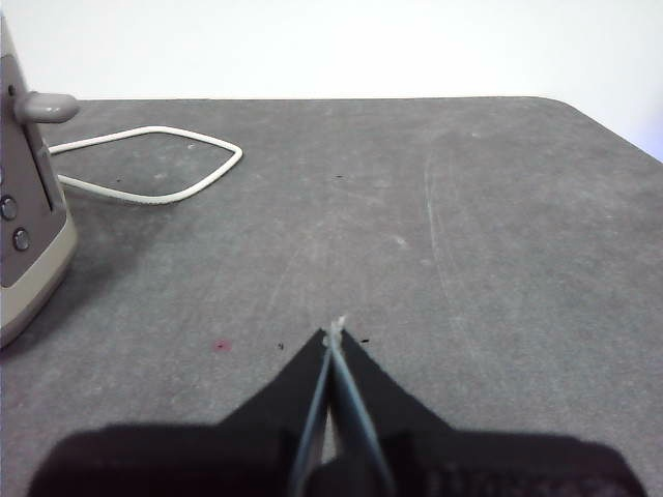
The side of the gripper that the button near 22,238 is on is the left.
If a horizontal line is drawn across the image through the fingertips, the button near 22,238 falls above it.
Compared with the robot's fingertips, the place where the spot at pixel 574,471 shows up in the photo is lower.
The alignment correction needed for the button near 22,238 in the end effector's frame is 0.18 metres left and 0.02 metres down.
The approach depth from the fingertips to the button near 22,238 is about 0.14 metres.
